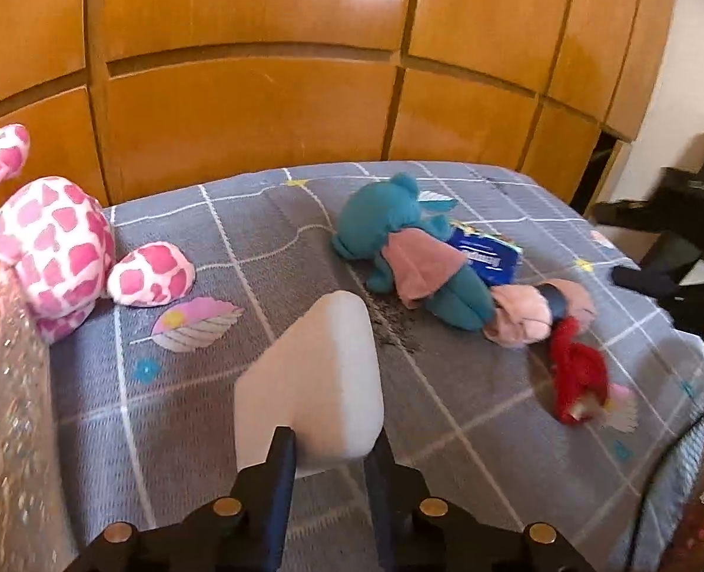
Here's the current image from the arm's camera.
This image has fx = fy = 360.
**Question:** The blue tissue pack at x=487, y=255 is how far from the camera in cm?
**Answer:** Around 30.3 cm.

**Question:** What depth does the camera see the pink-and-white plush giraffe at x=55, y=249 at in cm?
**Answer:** The pink-and-white plush giraffe at x=55, y=249 sits about 14.6 cm away.

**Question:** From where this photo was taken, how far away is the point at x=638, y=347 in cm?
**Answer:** Somewhere near 30.4 cm.

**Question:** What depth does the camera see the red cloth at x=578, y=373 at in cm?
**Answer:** Roughly 20.2 cm.

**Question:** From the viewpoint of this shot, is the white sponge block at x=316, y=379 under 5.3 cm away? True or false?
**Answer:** False

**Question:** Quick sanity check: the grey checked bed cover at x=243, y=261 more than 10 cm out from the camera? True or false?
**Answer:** True

